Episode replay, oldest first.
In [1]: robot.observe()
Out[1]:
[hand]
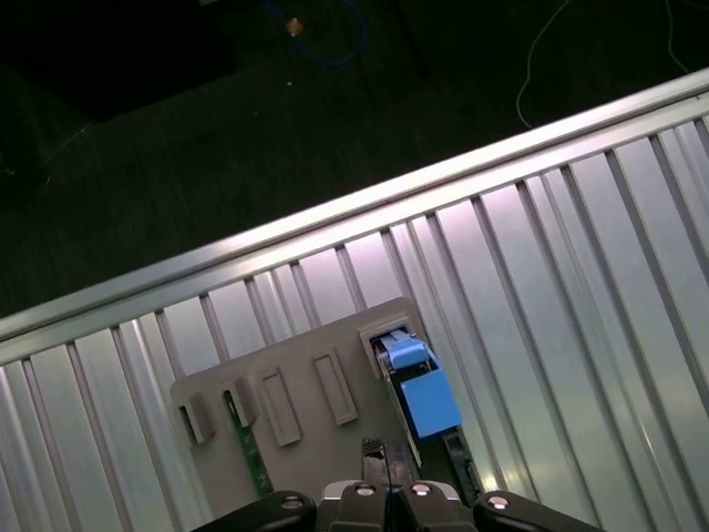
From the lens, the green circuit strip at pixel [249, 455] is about 32.3 cm away.
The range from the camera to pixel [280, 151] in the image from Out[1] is 114.8 cm.
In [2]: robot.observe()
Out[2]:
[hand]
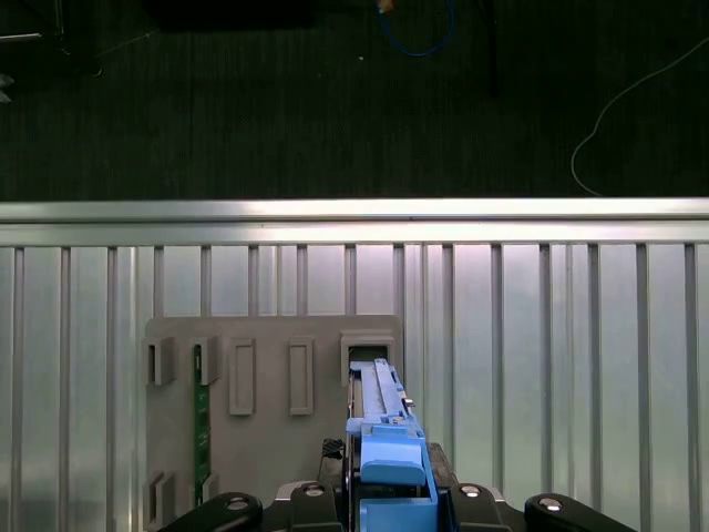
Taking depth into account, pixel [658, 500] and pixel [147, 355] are 41.9 cm apart.
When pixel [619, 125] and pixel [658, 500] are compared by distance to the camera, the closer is pixel [658, 500].
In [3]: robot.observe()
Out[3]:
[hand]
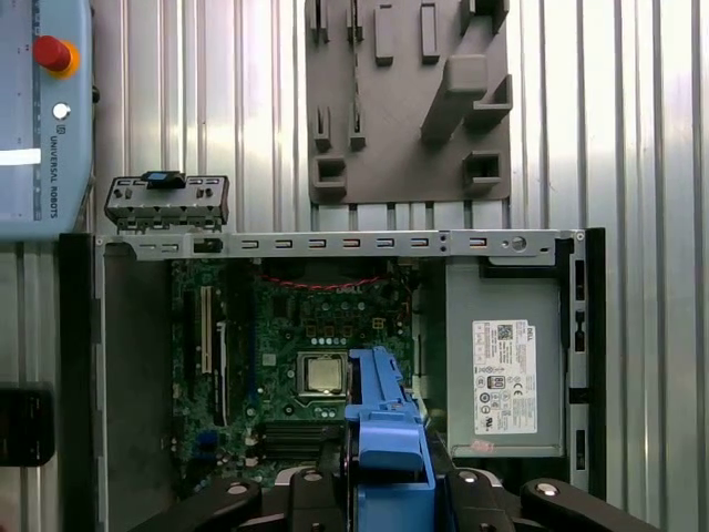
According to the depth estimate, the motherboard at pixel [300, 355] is 43.7 cm from the camera.
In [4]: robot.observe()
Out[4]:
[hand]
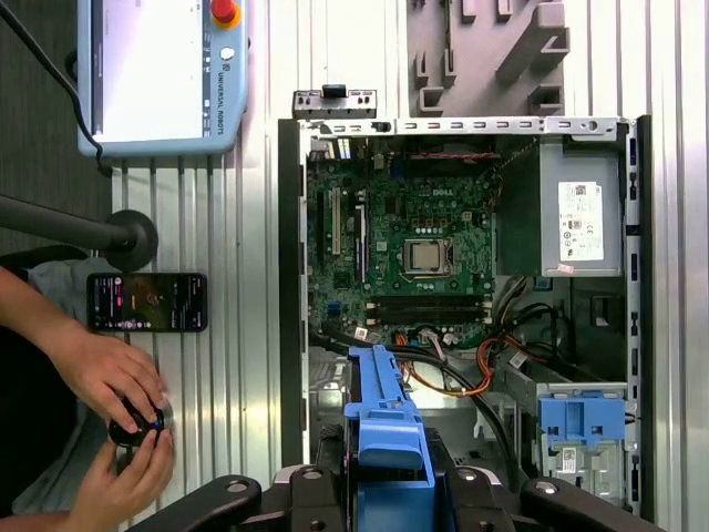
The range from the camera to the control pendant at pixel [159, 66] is 56.6 cm.
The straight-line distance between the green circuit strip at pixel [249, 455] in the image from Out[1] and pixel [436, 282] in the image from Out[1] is 19.5 cm.
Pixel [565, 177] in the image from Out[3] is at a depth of 45.2 cm.
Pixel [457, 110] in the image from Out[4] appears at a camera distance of 58.1 cm.
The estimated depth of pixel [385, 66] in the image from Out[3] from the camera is 44.5 cm.
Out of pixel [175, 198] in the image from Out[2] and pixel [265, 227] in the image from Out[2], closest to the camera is pixel [265, 227] in the image from Out[2].
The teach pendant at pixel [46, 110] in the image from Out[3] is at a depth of 42.1 cm.
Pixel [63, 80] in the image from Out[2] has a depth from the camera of 114.8 cm.
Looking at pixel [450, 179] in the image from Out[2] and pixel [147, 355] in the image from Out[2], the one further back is pixel [450, 179] in the image from Out[2].
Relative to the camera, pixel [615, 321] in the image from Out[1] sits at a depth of 35.3 cm.
